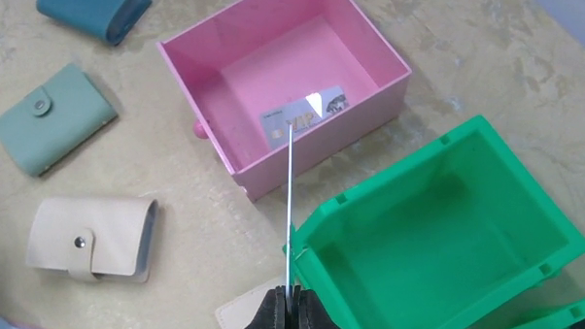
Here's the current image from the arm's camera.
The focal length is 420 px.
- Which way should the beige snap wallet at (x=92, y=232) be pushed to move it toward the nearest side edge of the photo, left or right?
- Left
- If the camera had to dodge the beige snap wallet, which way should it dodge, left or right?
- Right
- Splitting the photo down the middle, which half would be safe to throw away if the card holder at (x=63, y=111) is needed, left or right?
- Right
